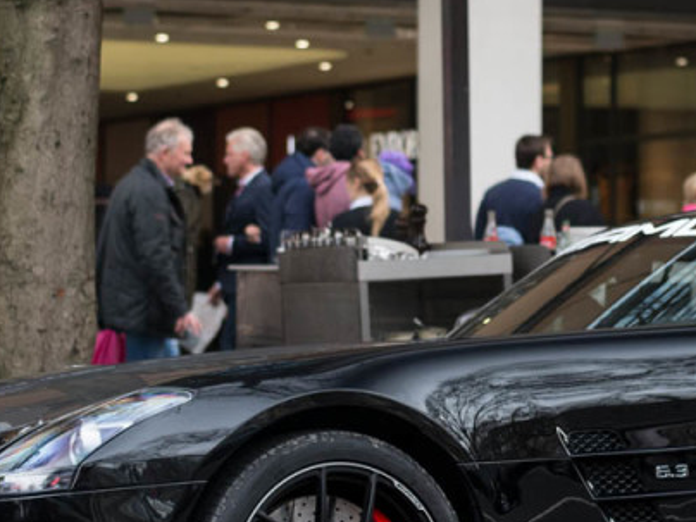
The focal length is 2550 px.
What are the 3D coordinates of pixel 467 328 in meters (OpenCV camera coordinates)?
(0.36, 0.20, 7.59)

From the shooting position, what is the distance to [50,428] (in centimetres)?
634

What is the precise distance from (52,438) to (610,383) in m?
1.52

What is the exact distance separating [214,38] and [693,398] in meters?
18.5

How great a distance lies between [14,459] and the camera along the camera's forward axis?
20.5 feet

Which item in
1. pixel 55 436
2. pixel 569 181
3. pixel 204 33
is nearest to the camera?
pixel 55 436

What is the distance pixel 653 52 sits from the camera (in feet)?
83.5

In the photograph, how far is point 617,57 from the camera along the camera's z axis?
2532 centimetres

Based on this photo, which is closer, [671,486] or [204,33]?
[671,486]

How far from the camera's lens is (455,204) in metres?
11.6

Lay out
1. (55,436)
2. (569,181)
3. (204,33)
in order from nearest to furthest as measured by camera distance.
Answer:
(55,436)
(569,181)
(204,33)

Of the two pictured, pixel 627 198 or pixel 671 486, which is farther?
pixel 627 198

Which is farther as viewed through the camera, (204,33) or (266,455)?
(204,33)

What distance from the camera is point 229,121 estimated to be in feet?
101

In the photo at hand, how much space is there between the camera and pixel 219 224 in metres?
30.3

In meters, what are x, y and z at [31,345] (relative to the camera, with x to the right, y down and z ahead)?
(-1.14, 0.31, 9.32)

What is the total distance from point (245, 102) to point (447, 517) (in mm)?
23689

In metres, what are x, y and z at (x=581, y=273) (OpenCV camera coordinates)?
(0.71, 0.04, 7.71)

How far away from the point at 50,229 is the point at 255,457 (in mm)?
3149

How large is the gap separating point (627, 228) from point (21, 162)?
2386mm

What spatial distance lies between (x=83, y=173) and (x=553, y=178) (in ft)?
17.5

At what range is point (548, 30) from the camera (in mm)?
24292

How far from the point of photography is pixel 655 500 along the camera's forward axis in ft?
22.4
